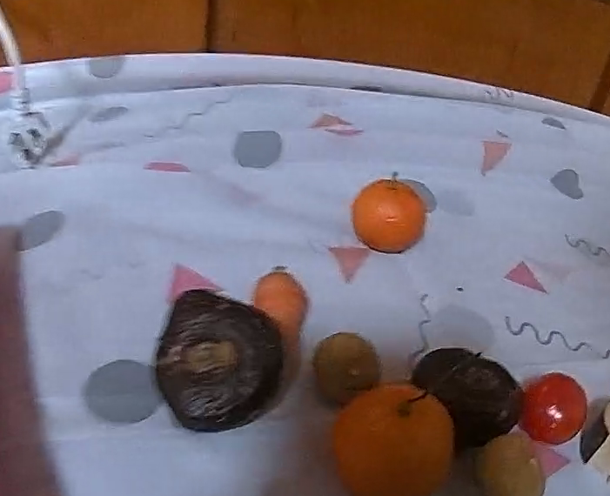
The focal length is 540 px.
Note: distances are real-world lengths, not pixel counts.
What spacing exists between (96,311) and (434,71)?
1.246 feet

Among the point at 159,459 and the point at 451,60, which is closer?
the point at 159,459

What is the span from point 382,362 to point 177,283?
3.87 inches

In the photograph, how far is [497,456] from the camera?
0.541 feet

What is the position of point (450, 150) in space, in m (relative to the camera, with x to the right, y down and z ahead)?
(0.097, -0.070, 0.355)

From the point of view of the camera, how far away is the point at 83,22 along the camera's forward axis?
15.40 inches

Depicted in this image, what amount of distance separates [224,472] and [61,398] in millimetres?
69

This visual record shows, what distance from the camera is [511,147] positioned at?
364 millimetres

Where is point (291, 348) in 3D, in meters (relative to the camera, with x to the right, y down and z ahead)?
(-0.006, 0.040, 0.213)

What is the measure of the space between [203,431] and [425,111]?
0.344 metres

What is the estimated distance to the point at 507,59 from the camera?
0.473 meters

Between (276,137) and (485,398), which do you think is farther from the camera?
(276,137)

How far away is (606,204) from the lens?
14.95 inches

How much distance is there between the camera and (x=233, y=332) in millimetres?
180

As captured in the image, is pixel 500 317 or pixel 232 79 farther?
pixel 232 79

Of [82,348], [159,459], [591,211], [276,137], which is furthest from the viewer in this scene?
[591,211]

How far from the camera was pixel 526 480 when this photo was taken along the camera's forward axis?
0.514 feet

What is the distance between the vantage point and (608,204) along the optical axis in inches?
14.98

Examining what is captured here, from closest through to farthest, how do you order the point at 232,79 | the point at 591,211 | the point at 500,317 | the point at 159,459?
the point at 159,459, the point at 500,317, the point at 591,211, the point at 232,79

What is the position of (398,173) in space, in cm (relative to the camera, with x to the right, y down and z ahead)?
(6.0, -5.0, 34.4)

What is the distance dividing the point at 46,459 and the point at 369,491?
11.0cm

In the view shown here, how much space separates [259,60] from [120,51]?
0.382 ft

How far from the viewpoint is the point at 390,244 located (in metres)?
0.276
